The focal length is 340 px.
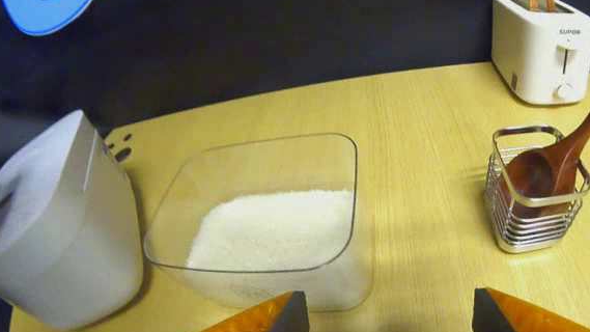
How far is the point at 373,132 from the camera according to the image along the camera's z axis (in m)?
0.49

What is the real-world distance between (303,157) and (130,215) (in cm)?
28.8

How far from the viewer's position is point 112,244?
1.153 ft

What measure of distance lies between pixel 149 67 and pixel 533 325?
0.71 metres

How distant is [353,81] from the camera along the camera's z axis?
2.069 feet

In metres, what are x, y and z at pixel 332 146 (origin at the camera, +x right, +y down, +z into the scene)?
(0.039, -0.023, 0.349)

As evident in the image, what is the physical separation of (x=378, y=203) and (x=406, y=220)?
45 millimetres

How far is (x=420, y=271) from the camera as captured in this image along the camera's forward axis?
0.30m

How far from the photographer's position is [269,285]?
244 millimetres

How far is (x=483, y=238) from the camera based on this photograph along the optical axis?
0.970ft

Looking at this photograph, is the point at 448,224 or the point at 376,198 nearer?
the point at 448,224

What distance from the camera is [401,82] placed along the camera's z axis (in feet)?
1.90

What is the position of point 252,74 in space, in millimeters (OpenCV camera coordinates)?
(-90, -201, 632)

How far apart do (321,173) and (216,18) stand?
0.36 m

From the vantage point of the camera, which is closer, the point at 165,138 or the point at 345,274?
the point at 345,274

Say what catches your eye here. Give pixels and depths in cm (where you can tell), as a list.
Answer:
- clear square container (261, 216)
- wire chopstick holder (536, 205)
- wooden spoon (578, 133): 18.9 cm

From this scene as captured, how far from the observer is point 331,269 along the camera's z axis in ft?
0.73

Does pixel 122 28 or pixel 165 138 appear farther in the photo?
pixel 165 138
